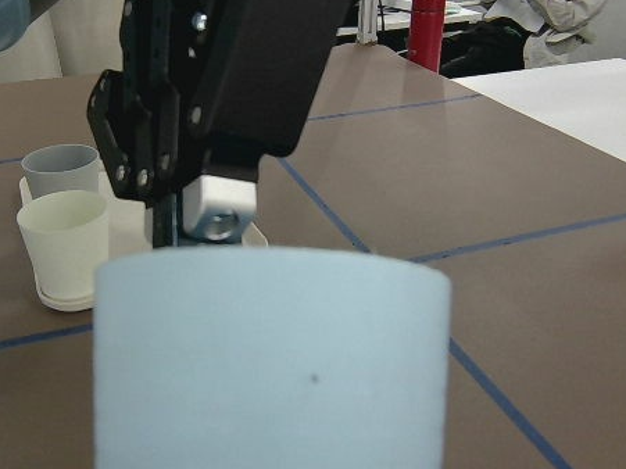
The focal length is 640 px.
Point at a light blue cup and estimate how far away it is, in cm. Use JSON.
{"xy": [271, 380], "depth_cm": 11.5}
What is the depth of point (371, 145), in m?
0.882
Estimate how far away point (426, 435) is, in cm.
12.8
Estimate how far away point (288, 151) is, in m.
0.173
